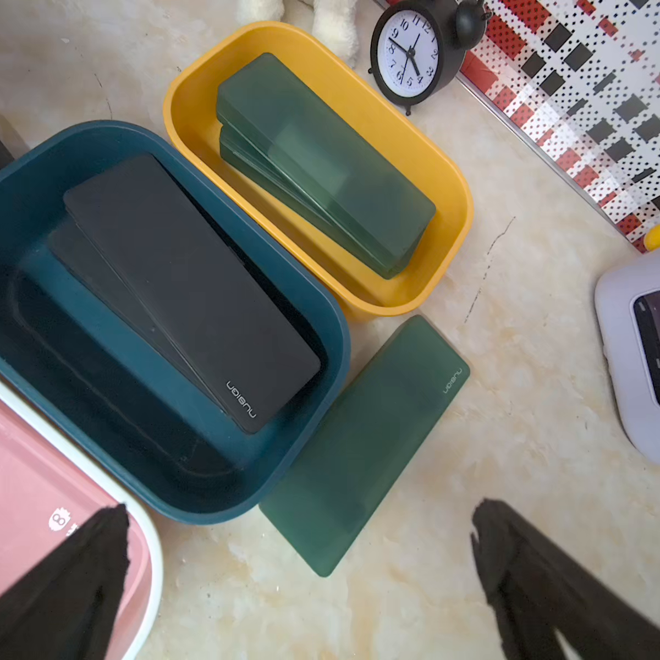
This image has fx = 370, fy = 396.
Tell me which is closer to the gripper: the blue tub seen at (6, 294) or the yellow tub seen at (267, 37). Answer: blue tub
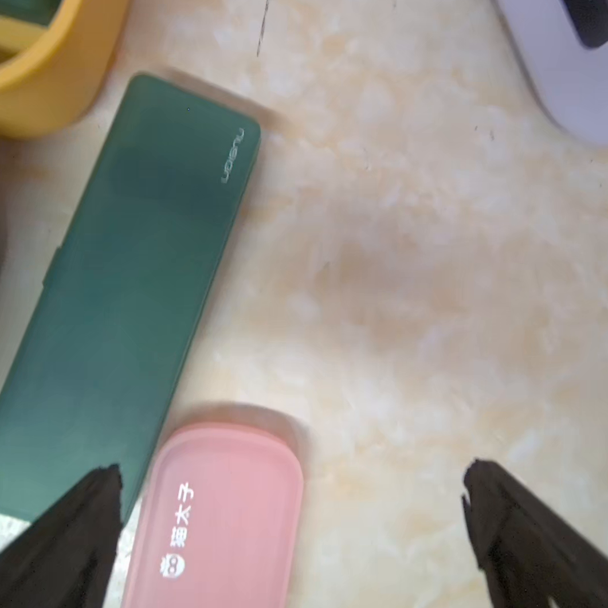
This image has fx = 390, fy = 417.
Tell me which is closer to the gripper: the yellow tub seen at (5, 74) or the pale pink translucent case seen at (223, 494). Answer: pale pink translucent case
